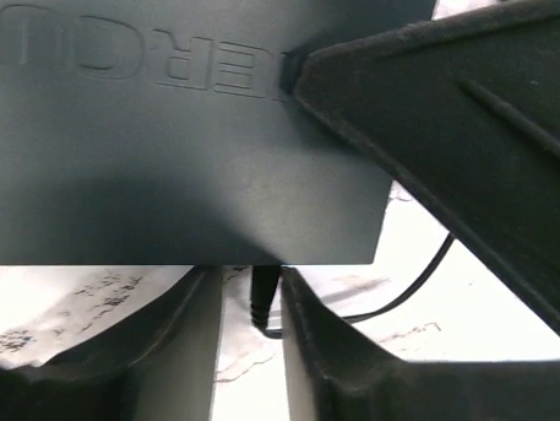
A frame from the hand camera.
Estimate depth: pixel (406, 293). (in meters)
0.187 metres
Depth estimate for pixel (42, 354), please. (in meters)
0.140 metres
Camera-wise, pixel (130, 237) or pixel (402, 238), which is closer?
pixel (130, 237)
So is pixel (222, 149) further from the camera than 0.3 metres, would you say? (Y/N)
N
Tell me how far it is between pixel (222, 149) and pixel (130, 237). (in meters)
0.030 metres
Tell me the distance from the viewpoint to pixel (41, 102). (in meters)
0.096 metres
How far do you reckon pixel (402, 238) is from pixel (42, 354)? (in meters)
0.127 metres
